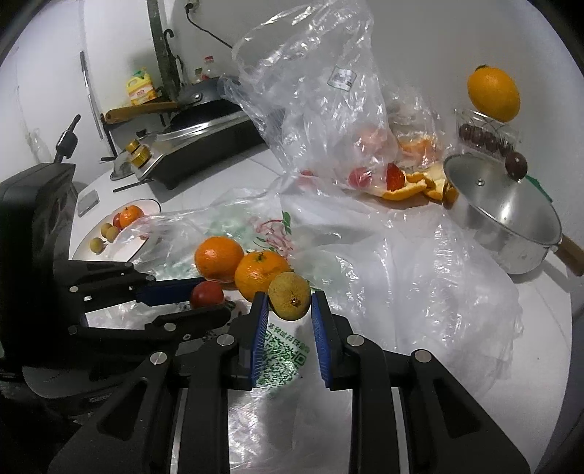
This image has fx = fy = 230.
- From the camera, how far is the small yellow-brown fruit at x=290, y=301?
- 11.3 cm.
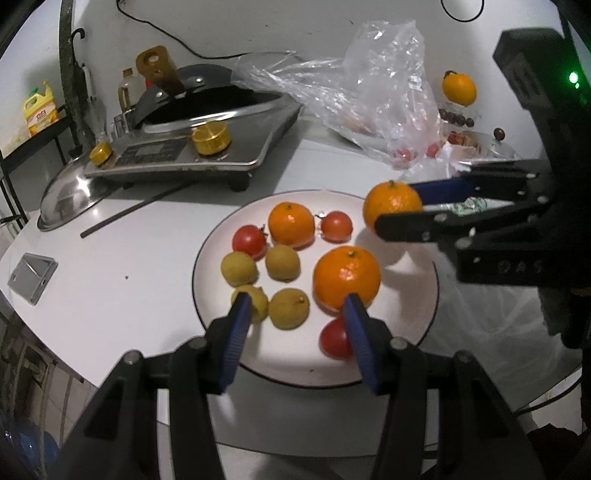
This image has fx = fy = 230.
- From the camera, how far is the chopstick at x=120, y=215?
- 26.0 cm.
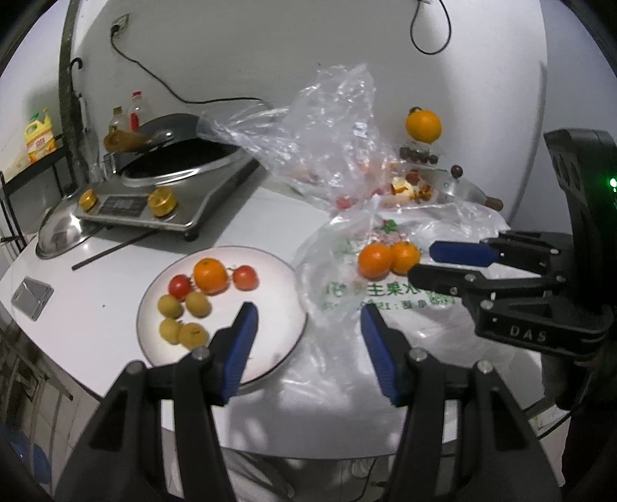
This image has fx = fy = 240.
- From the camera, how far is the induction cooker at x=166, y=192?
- 26.3 cm.
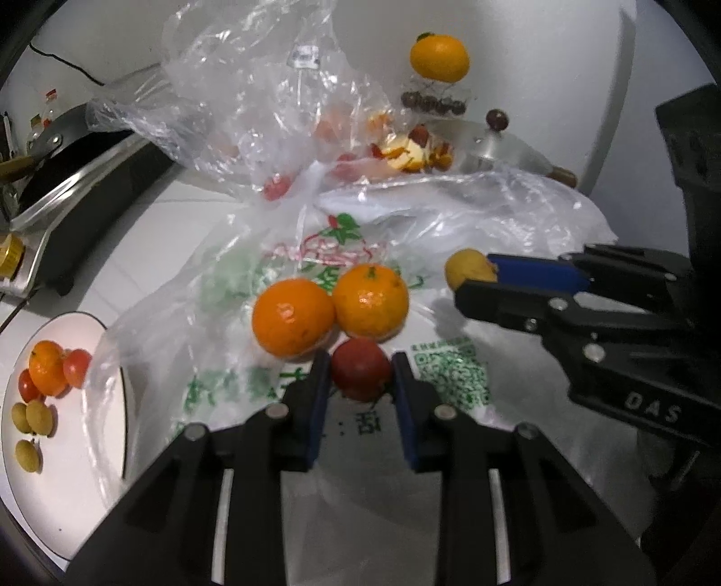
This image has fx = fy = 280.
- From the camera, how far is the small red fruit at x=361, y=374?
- 10.8 cm.
